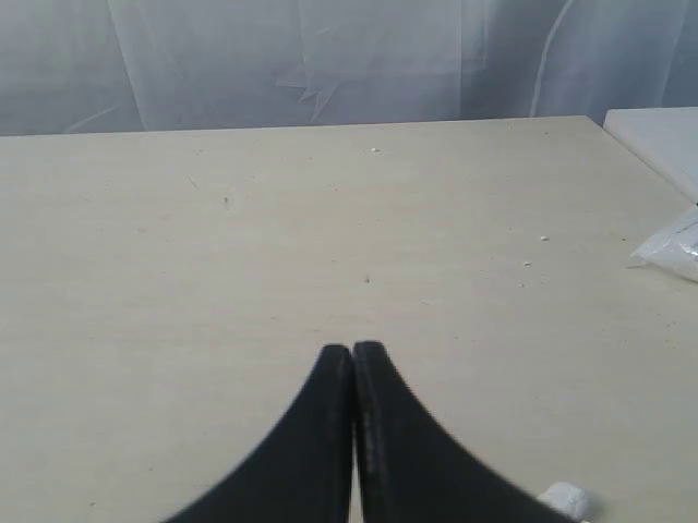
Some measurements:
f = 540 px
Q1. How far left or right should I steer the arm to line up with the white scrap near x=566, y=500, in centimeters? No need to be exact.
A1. right: 11 cm

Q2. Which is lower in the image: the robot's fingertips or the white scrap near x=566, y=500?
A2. the white scrap near x=566, y=500

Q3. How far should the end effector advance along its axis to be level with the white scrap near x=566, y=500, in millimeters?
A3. 100 mm

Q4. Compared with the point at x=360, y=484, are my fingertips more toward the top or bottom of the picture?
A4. top

